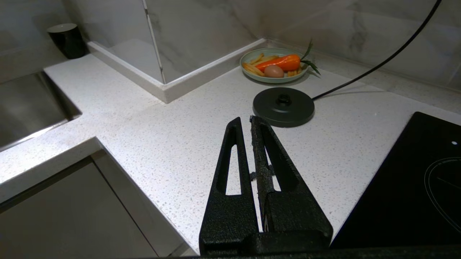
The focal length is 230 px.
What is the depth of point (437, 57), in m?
0.491
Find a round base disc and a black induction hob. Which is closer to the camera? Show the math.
Round base disc: pixel (282, 104), depth: about 52.5 cm
Black induction hob: pixel (405, 215), depth: about 33.6 cm
Depths: 33.6 < 52.5
Closer: black induction hob
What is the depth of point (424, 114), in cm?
49.9
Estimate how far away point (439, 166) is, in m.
0.396
